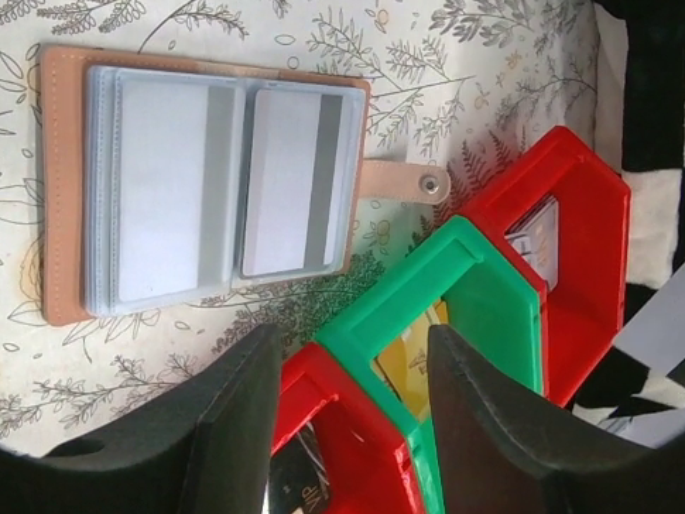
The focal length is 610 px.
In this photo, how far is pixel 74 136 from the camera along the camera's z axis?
221 millimetres

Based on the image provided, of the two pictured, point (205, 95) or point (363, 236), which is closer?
point (205, 95)

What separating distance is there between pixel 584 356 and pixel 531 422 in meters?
0.42

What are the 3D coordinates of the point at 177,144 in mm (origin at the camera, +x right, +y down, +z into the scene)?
(-64, -44, 240)

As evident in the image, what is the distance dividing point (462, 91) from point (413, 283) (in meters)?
0.13

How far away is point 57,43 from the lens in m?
0.21

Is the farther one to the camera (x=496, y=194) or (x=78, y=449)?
(x=496, y=194)

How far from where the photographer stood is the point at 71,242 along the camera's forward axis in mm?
233

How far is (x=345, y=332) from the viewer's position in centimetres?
31.3

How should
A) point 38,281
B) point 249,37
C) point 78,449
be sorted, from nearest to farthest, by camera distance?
point 78,449
point 38,281
point 249,37

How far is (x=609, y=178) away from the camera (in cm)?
40.7

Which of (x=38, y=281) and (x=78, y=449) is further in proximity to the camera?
(x=38, y=281)

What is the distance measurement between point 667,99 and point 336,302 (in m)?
0.27

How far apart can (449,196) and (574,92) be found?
0.16 metres

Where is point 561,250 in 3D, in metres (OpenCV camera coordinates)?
(0.175, -0.005, 0.477)

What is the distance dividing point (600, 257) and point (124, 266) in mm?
352

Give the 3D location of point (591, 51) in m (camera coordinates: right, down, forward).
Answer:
(0.198, -0.164, 0.473)

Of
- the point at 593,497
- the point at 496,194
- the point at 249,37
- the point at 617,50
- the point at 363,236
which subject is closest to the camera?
the point at 593,497

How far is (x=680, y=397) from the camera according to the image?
0.58m

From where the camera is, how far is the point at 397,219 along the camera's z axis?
370 millimetres

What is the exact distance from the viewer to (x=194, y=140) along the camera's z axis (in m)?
0.24

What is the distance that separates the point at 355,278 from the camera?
359mm

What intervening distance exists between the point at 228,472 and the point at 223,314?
216 mm
